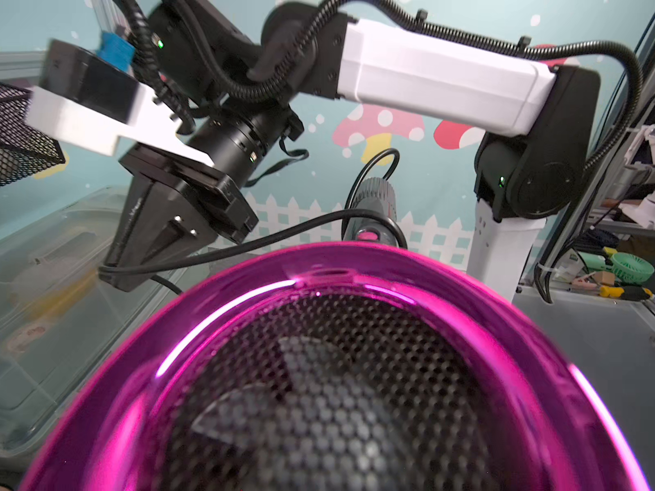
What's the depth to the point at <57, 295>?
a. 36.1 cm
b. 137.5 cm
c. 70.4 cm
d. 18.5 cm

a.

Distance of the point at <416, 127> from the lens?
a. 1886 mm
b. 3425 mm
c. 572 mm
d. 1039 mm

c.

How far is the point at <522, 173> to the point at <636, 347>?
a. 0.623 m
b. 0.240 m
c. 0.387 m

a.

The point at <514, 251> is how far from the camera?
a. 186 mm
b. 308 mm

b.

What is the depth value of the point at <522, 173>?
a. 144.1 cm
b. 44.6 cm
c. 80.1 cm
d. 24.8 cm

d.

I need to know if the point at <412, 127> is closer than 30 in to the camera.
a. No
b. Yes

b.

